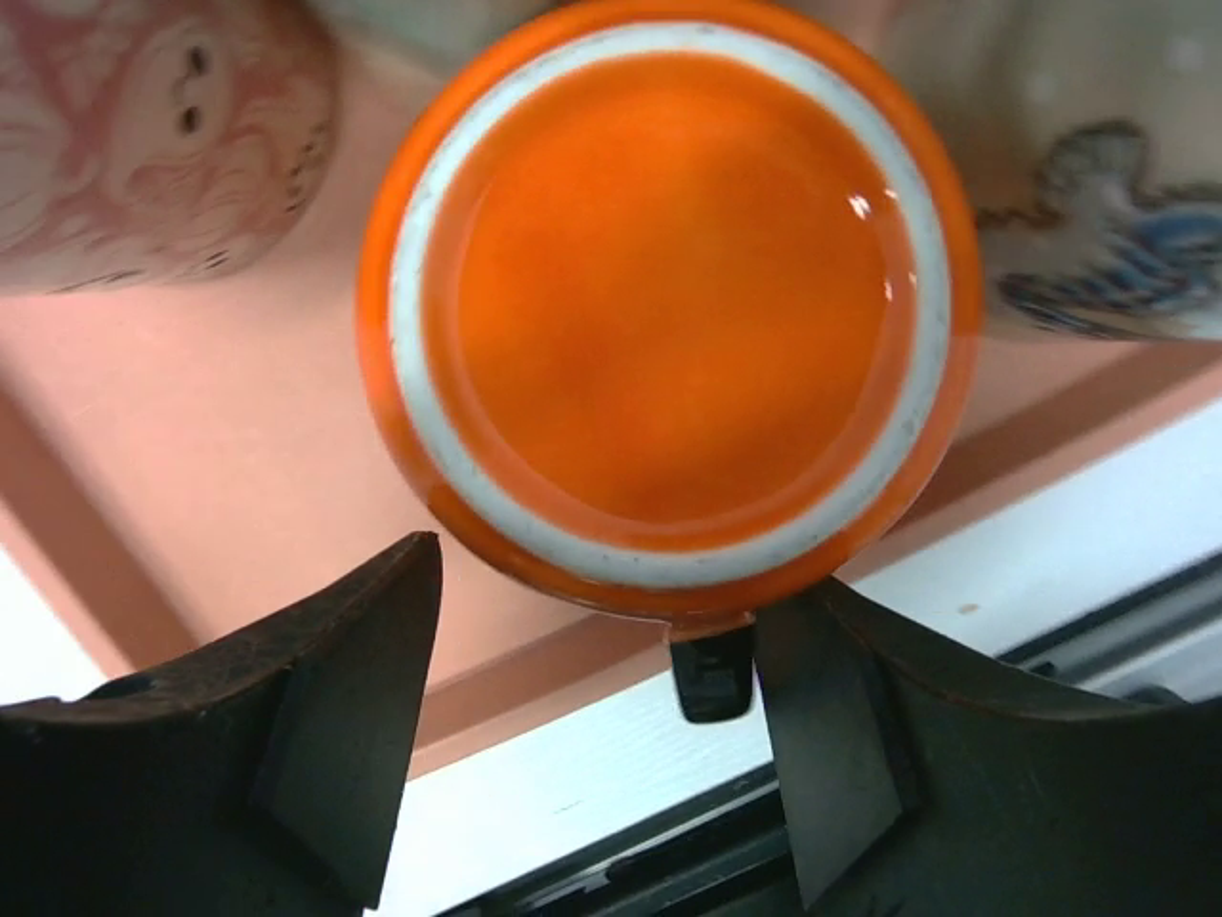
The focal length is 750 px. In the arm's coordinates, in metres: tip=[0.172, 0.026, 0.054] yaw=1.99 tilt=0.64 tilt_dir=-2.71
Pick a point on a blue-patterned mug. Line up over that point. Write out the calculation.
Blue-patterned mug: at (1108, 211)
Spot straight below the gripper: (596, 484)
Error right in the picture: about 0.072 m
Error up in the picture: about 0.062 m
Picture right, in the arm's axes = (cos(yaw), sin(yaw)) = (cos(1.99), sin(1.99)) = (-0.407, 0.913)
Picture up, in the arm's axes = (-sin(yaw), cos(yaw)) = (-0.913, -0.407)
Move = error right * picture right + error up * picture up = 0.072 * (-0.407, 0.913) + 0.062 * (-0.913, -0.407) = (-0.086, 0.041) m
Target = tip + move = (0.172, 0.026) + (-0.086, 0.041) = (0.086, 0.067) m
Length of the move = sqrt((-0.086)^2 + 0.041^2) = 0.095 m
Lined up before the move (within 0.02 m)? 0.095 >= 0.02, so no
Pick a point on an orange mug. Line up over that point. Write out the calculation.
Orange mug: at (669, 287)
Spot straight below the gripper: (596, 484)
Error right in the picture: about 0.011 m
Error up in the picture: about 0.052 m
Picture right, in the arm's axes = (cos(yaw), sin(yaw)) = (cos(1.99), sin(1.99)) = (-0.407, 0.913)
Picture up, in the arm's axes = (-sin(yaw), cos(yaw)) = (-0.913, -0.407)
Move = error right * picture right + error up * picture up = 0.011 * (-0.407, 0.913) + 0.052 * (-0.913, -0.407) = (-0.052, -0.011) m
Target = tip + move = (0.172, 0.026) + (-0.052, -0.011) = (0.120, 0.015) m
Length of the move = sqrt((-0.052)^2 + (-0.011)^2) = 0.053 m
Lined up before the move (within 0.02 m)? 0.053 >= 0.02, so no
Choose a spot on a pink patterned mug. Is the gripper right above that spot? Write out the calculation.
Pink patterned mug: at (134, 134)
Spot straight below the gripper: (596, 484)
Error right in the picture: about -0.066 m
Error up in the picture: about 0.073 m
Picture right, in the arm's axes = (cos(yaw), sin(yaw)) = (cos(1.99), sin(1.99)) = (-0.407, 0.913)
Picture up, in the arm's axes = (-sin(yaw), cos(yaw)) = (-0.913, -0.407)
Move = error right * picture right + error up * picture up = -0.066 * (-0.407, 0.913) + 0.073 * (-0.913, -0.407) = (-0.040, -0.090) m
Target = tip + move = (0.172, 0.026) + (-0.040, -0.090) = (0.132, -0.064) m
Length of the move = sqrt((-0.040)^2 + (-0.090)^2) = 0.098 m
Lined up (within 0.02 m)? 0.098 >= 0.02, so no
